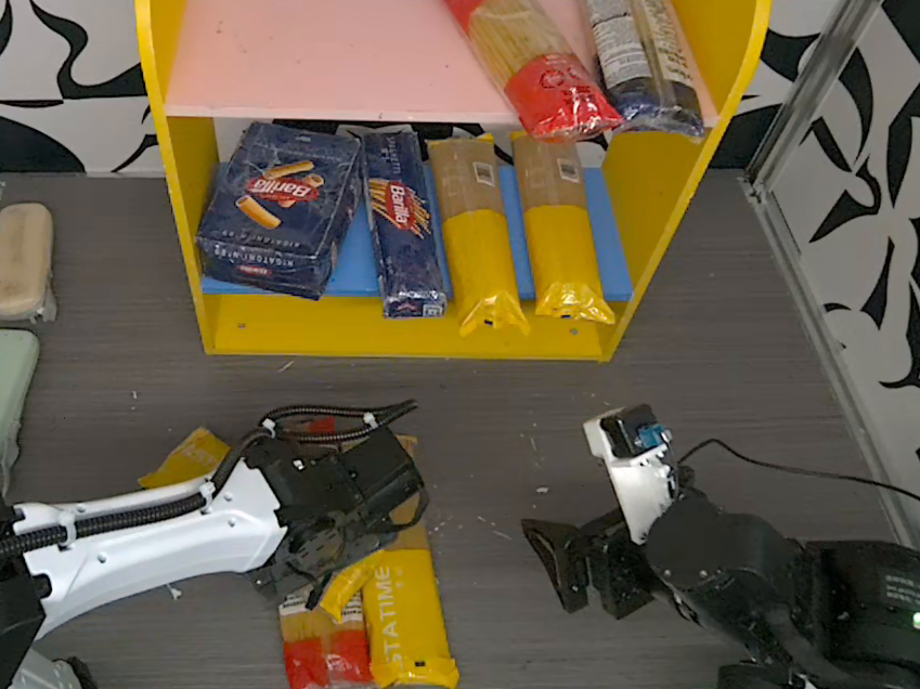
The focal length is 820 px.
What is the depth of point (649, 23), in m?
0.752
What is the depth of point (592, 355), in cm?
103.5
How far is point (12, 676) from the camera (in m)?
0.504
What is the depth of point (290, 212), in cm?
91.0
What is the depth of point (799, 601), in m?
0.483
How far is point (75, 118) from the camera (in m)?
1.179
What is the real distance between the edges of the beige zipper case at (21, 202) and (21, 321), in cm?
17.8
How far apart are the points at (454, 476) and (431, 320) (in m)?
0.189
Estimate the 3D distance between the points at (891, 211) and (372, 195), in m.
0.627
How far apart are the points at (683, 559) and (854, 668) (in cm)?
10.3
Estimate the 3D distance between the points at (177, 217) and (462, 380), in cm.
40.9
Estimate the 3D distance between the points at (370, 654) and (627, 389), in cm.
44.5
